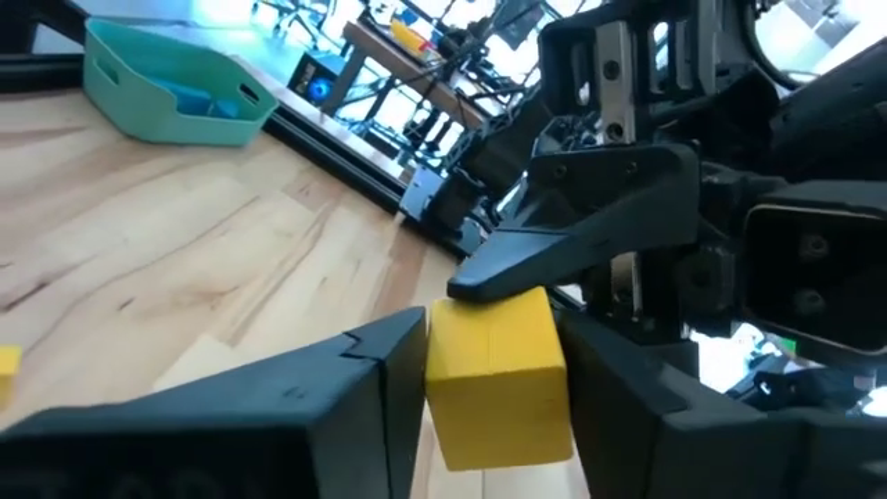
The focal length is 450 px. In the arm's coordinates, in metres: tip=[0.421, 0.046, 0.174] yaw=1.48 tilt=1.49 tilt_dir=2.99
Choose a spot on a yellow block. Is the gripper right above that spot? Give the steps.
Yellow block: at (498, 373)
Going straight down, the gripper lands at: (489, 332)
Error right in the picture ≈ -0.002 m
Error up in the picture ≈ -0.019 m
Picture right, in the arm's axes = (cos(yaw), sin(yaw)) = (cos(1.48), sin(1.48)) = (0.091, 0.996)
Picture up, in the arm's axes = (-sin(yaw), cos(yaw)) = (-0.996, 0.091)
Move = error right * picture right + error up * picture up = -0.002 * (0.091, 0.996) + (-0.019) * (-0.996, 0.091) = (0.019, -0.004) m
Goal = tip + move = (0.421, 0.046) + (0.019, -0.004) = (0.440, 0.042) m
Distance to move = sqrt(0.019^2 + (-0.004)^2) = 0.019 m
Lined up (within 0.02 m)? 0.019 < 0.02, so yes
